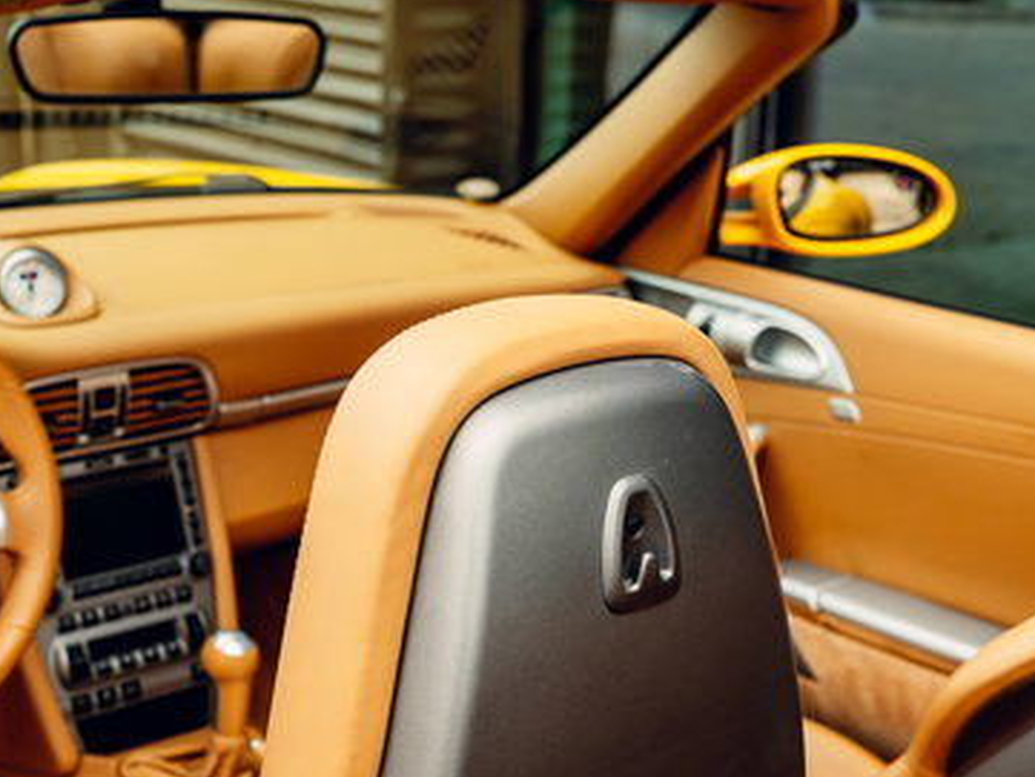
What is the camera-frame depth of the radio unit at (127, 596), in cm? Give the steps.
Edges: (113, 452), (139, 745)
Actual size parallel to the image plane ≈ 27.8 cm
Size in the image = √((139 - 113)² + (745 - 452)²) = 294 px
Focal length ≈ 2140 px
Depth = focal length · actual size / size in the image = 2140 · 27.8 / 294 = 202.4 cm
